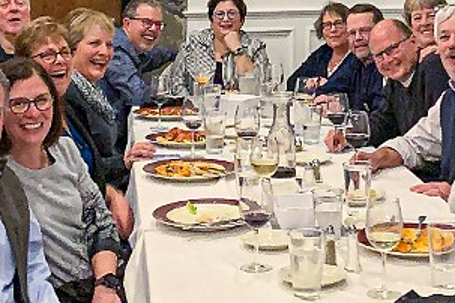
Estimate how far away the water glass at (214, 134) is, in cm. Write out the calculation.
Edge pixels: (213, 111), (215, 152)
Physical size ~ 14.0 cm
Size in the image = sqrt((215 - 213)**2 + (152 - 111)**2) = 41 px
Focal length ~ 1250 px
Distance from the camera = focal length * physical size / size in the image = 1250 * 14.0 / 41 = 426.8 cm
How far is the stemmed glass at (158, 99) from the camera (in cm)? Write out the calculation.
Edge pixels: (164, 72), (157, 130)
Physical size ~ 25.1 cm
Size in the image = sqrt((164 - 157)**2 + (130 - 72)**2) = 58 px
Distance from the camera = focal length * physical size / size in the image = 1250 * 25.1 / 58 = 540.9 cm
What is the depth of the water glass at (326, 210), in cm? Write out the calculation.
Edge pixels: (336, 188), (336, 239)
Physical size ~ 10.9 cm
Size in the image = 239 - 188 = 51 px
Distance from the camera = focal length * physical size / size in the image = 1250 * 10.9 / 51 = 267.2 cm
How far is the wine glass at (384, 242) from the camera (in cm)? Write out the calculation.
Edge pixels: (385, 196), (380, 300)
Physical size ~ 22.1 cm
Size in the image = sqrt((385 - 380)**2 + (300 - 196)**2) = 104 px
Distance from the camera = focal length * physical size / size in the image = 1250 * 22.1 / 104 = 265.6 cm
